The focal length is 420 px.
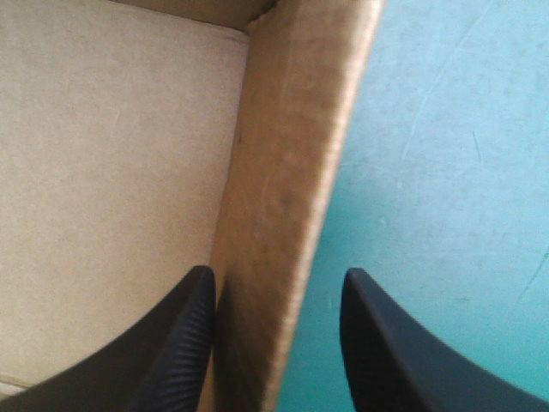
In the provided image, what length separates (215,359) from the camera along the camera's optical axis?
0.420 feet

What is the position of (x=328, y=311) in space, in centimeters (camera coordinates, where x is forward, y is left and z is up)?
(18.3, -2.4, -5.4)

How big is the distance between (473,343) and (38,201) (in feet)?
0.630

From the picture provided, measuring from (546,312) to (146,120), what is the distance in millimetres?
183

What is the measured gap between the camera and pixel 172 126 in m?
0.168

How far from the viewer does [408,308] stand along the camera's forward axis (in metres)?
0.181

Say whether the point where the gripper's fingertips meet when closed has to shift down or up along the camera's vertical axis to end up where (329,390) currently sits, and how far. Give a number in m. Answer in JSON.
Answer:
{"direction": "down", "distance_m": 0.059}

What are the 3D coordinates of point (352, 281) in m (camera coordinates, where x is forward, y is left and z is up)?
(0.108, -0.020, -0.024)

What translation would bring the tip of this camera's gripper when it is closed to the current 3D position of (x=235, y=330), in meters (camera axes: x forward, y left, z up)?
(-0.010, 0.011, -0.006)

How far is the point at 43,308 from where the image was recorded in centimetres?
18.5

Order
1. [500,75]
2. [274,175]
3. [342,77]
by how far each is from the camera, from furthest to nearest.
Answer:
[500,75] → [274,175] → [342,77]

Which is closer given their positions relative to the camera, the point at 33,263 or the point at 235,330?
the point at 235,330

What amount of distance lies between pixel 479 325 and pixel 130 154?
0.161 metres

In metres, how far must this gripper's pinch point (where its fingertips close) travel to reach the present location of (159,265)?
0.075

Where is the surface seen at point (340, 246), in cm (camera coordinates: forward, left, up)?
(17.8, -2.8, -2.5)

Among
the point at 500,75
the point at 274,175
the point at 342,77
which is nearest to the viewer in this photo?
the point at 342,77

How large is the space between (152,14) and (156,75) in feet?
0.073

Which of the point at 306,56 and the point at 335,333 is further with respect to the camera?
the point at 335,333

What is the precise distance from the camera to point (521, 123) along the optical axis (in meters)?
0.166

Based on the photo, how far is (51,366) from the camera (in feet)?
0.624

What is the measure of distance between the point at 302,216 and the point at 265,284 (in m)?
0.022

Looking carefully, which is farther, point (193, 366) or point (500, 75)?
point (500, 75)

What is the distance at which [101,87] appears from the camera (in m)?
0.166

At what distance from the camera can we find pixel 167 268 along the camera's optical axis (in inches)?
7.05

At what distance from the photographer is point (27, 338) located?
0.617 ft

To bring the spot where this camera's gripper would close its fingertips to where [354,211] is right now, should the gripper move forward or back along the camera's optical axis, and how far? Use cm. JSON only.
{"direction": "forward", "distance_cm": 5.3}

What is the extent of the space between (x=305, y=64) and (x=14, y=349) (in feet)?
0.606
